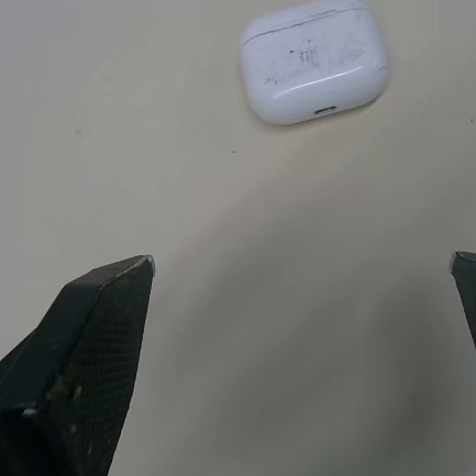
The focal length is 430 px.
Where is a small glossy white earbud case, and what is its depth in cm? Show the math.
Location: (316, 61)
Opposite edges: (243, 79), (384, 40)
Apparent size = √((384 - 243)² + (79 - 40)²) = 146 px
Physical size ≈ 4.9 cm
Depth = focal length × physical size / apparent size = 430 × 4.9 / 146 = 14.4 cm
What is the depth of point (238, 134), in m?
0.153
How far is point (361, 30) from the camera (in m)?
0.143
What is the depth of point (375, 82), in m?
0.143
